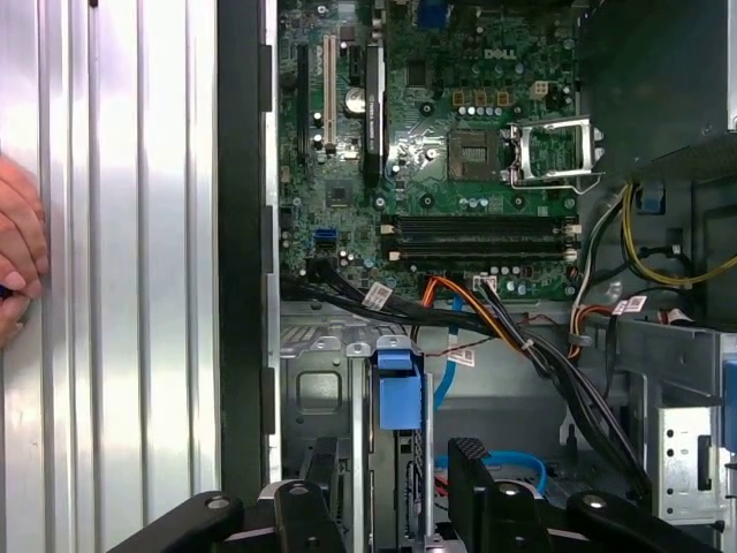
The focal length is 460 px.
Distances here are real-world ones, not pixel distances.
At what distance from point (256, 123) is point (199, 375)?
0.805 feet

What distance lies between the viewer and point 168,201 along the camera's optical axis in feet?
1.250

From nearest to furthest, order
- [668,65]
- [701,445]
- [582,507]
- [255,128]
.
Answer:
[582,507], [255,128], [701,445], [668,65]

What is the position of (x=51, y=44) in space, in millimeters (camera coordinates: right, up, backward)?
(-263, 199, -376)

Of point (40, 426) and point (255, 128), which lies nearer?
point (255, 128)

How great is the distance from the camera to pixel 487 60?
1.225 feet

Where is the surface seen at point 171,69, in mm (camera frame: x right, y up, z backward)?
(-165, 180, -381)

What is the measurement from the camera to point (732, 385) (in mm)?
228

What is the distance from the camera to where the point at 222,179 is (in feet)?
0.685

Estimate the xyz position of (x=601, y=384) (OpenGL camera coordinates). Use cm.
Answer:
(16.9, -7.2, -32.5)

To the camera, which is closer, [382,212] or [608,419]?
[608,419]

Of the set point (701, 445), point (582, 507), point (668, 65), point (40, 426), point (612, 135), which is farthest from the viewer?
point (40, 426)

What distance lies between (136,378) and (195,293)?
3.43 inches

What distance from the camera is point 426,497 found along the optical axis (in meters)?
0.239

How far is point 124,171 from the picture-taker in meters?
0.380

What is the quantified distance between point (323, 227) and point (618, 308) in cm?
22.6

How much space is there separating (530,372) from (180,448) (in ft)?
1.002

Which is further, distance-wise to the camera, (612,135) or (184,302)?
(184,302)

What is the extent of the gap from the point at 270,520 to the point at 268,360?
115 millimetres

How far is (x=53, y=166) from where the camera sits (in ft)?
1.236

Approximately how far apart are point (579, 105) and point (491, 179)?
100 millimetres

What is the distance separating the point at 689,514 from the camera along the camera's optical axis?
23.3 cm

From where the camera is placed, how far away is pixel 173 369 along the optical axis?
14.99 inches
